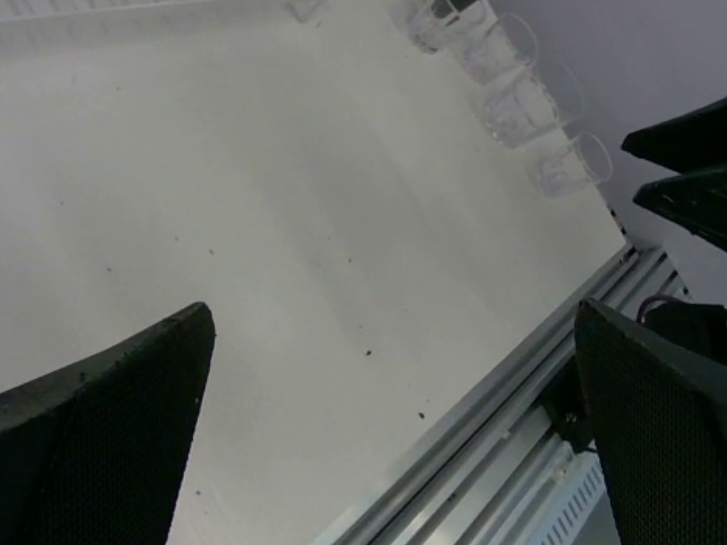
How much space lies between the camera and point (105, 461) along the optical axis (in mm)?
99

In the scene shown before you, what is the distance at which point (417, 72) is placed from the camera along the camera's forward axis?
2.181 feet

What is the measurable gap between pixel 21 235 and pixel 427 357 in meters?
0.322

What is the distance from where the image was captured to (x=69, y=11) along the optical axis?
44.2 cm

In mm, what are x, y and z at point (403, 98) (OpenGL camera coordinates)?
(43, 184, -637)

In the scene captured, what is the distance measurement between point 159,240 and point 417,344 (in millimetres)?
232

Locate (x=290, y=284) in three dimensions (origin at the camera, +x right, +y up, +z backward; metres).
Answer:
(-0.056, -0.009, -0.478)

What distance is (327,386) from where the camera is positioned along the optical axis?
1.536 feet

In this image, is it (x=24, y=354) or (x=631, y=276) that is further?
(x=631, y=276)

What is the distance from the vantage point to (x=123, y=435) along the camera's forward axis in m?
0.105

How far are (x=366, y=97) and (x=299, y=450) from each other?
0.344 m

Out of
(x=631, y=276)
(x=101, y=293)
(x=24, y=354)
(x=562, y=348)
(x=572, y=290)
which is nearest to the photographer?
(x=24, y=354)

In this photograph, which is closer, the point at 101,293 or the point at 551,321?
the point at 101,293

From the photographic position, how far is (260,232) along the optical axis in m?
0.477

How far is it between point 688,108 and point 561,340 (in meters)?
0.372

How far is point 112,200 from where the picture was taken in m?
0.418

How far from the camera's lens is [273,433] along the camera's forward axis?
1.413ft

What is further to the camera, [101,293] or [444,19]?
[444,19]

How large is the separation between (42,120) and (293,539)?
0.323 meters

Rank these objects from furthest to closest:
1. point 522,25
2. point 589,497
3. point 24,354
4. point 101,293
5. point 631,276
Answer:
point 522,25 > point 631,276 > point 589,497 > point 101,293 > point 24,354

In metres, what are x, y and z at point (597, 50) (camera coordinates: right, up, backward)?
(0.323, 0.307, -0.810)

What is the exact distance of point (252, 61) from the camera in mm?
530

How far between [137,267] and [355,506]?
22.8 cm
